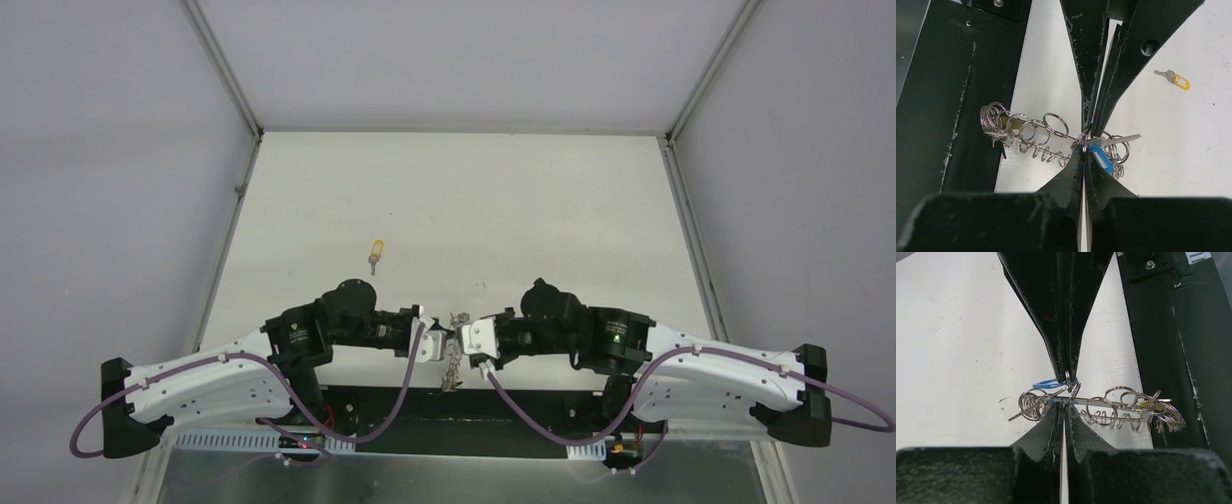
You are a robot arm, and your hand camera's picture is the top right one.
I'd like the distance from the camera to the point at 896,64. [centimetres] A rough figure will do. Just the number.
30

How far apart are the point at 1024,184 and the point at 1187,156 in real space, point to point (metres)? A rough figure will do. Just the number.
0.32

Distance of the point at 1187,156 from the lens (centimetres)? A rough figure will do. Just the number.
43

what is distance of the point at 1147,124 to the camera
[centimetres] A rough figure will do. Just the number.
41

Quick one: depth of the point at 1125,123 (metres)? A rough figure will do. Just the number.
0.39

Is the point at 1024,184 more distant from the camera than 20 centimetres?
yes

